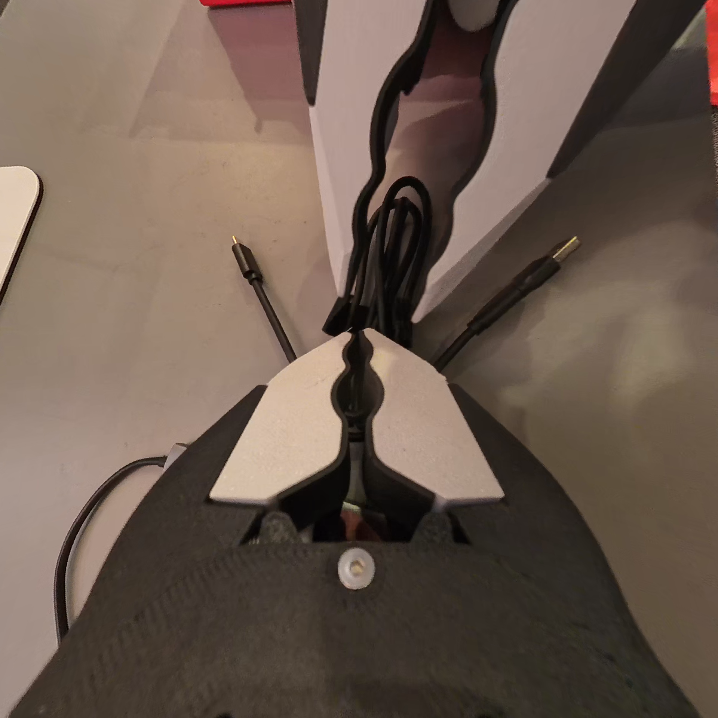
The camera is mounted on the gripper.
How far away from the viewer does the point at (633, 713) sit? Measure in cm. 3.6 cm
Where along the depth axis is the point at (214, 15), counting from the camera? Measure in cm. 23.8 cm
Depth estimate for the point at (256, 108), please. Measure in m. 0.207 m
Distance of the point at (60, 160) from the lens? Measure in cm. 23.1 cm
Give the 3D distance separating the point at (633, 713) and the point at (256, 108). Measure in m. 0.293 m
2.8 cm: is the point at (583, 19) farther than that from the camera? yep
